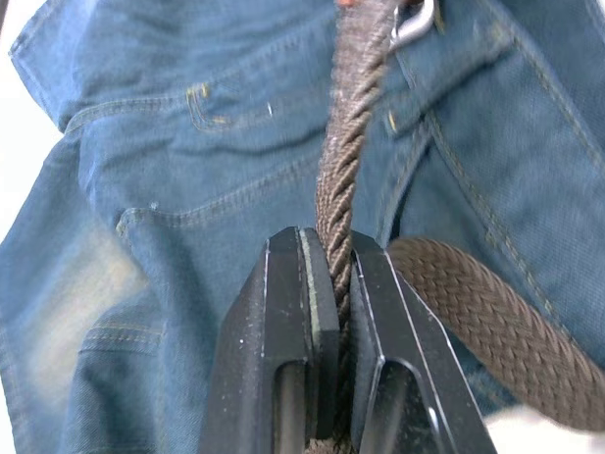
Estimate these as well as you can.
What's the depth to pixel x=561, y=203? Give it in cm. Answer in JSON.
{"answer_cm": 15.1}
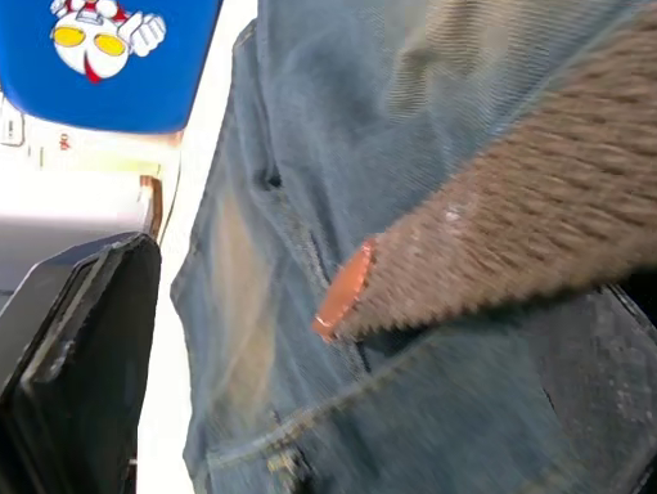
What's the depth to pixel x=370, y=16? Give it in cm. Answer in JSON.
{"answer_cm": 17.8}
